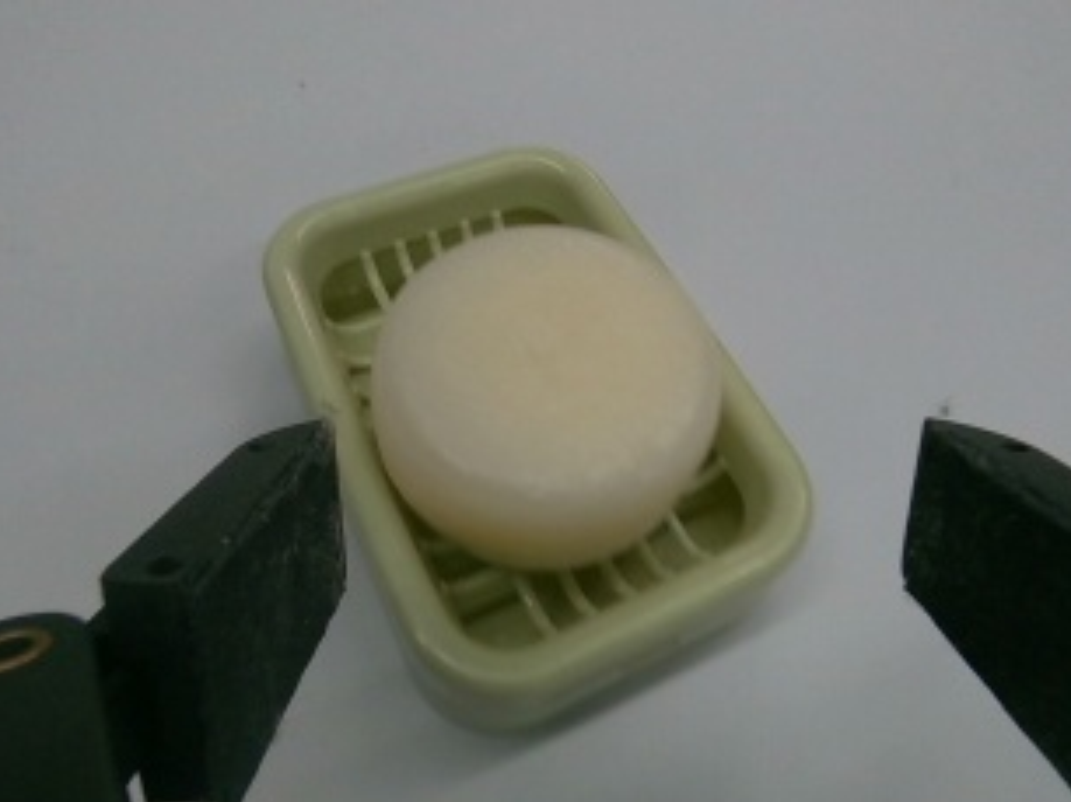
Is the cream-coloured round soap seen at (544, 358) more than 3 cm wide, edge to edge? Answer yes or no.
yes

From where this photo was taken, how far away is the cream-coloured round soap seen at (544, 358)? Reply in plain English.
Measured from the camera, the cream-coloured round soap seen at (544, 358) is 14.7 cm away.

So how far away from us is the pale green slatted dish seen at (484, 653) in this picture? Reply in plain English.
The distance between the lens and the pale green slatted dish seen at (484, 653) is 13.1 cm.

